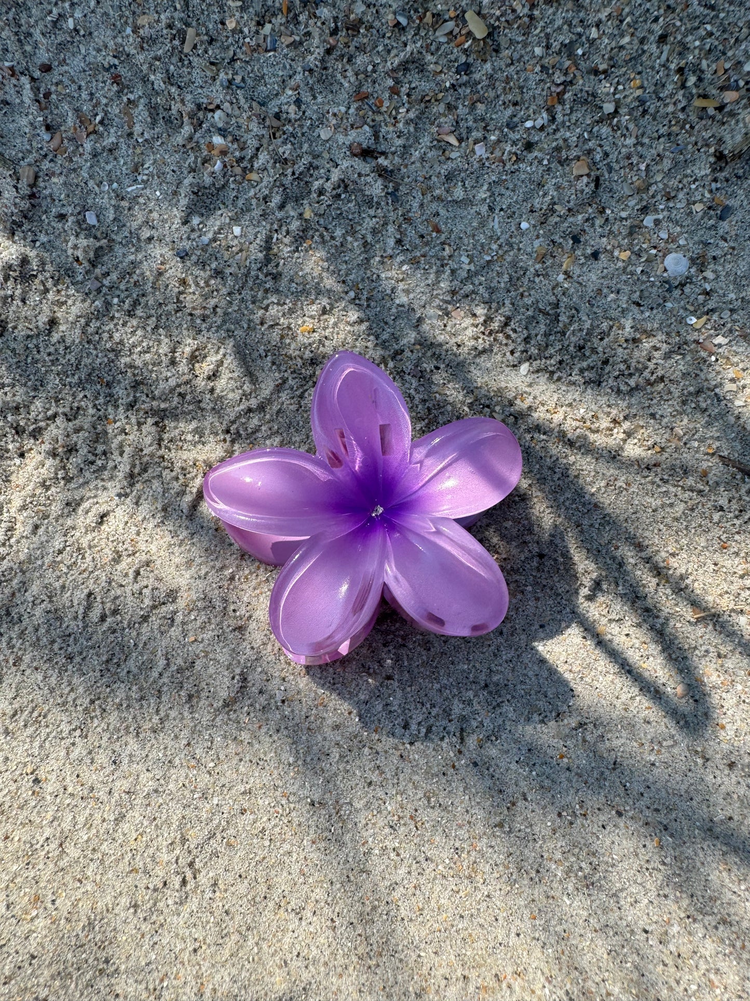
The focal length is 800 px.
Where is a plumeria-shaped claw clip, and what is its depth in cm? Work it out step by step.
Location: (371, 517)
Edges: (221, 520), (509, 493)
Size in the image = √((509 − 221)² + (520 − 493)²) = 289 px
Physical size ≈ 7.0 cm
Depth = focal length × physical size / size in the image = 800 × 7.0 / 289 = 19.4 cm
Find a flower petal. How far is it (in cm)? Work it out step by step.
Location: (279, 494)
Edges: (203, 482), (361, 517)
Size in the image = √((361 − 203)² + (517 − 482)²) = 162 px
Physical size ≈ 3.9 cm
Depth = focal length × physical size / size in the image = 800 × 3.9 / 162 = 19.3 cm
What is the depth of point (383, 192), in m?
0.237
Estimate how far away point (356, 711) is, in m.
0.213
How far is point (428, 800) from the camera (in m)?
0.207
